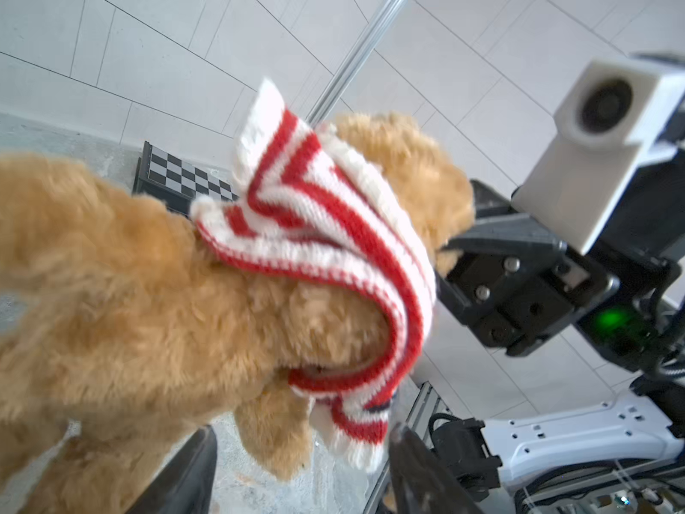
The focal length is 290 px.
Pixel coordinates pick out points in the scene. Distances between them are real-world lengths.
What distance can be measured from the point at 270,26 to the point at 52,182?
2.228 feet

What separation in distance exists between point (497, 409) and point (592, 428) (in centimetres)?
35.8

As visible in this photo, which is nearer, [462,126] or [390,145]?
[390,145]

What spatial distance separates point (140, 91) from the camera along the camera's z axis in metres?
0.505

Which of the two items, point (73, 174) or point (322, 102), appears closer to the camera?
point (73, 174)

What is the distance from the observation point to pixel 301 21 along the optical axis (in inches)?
25.17

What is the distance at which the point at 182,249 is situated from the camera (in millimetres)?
100

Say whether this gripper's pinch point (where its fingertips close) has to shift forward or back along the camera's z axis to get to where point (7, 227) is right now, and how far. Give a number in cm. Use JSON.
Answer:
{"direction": "back", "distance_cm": 2.5}

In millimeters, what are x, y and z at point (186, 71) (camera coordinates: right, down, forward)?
(-308, -338, 540)

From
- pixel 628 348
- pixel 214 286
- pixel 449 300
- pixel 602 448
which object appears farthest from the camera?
pixel 602 448

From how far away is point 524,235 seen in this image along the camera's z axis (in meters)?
0.166

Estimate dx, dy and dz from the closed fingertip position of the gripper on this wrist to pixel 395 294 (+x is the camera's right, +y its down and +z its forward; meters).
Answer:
(0.031, -0.044, 0.009)

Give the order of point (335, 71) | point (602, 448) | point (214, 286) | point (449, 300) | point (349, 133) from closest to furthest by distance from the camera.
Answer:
point (214, 286), point (349, 133), point (449, 300), point (602, 448), point (335, 71)

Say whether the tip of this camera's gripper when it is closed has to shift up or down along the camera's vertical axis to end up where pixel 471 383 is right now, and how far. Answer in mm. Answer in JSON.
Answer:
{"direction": "down", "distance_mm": 237}

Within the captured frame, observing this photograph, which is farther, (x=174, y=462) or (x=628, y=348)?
(x=628, y=348)

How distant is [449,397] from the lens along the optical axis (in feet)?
2.520

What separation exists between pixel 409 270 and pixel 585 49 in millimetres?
778

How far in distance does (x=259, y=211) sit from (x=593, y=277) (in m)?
0.176

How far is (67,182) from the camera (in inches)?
2.93

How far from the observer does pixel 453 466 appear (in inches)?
16.15

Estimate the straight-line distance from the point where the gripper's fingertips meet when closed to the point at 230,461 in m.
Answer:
0.290

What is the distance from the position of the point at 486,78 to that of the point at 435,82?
107mm

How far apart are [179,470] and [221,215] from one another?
0.082m

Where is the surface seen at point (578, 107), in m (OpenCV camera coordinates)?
(0.115, -0.068, 0.166)

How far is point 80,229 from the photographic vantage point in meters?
0.075

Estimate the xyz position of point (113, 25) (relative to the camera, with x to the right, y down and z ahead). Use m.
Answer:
(-0.360, -0.340, 0.421)

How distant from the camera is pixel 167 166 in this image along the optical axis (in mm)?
505
